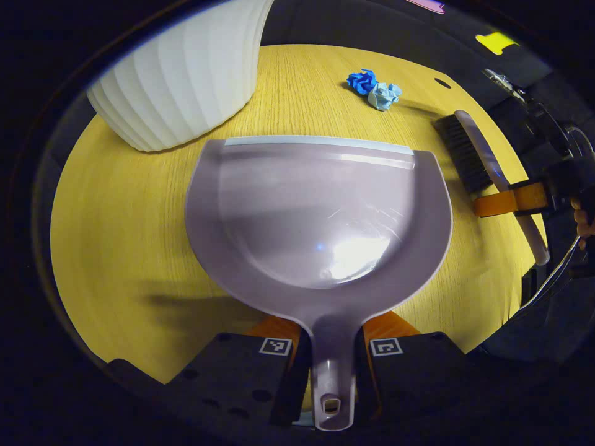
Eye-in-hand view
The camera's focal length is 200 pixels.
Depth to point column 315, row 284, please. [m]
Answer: 0.128 m.
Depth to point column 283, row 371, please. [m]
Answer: 0.053 m.
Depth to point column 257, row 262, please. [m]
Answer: 0.135 m.
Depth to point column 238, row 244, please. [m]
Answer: 0.138 m.
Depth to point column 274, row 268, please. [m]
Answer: 0.134 m.
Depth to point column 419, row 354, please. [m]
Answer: 0.051 m.
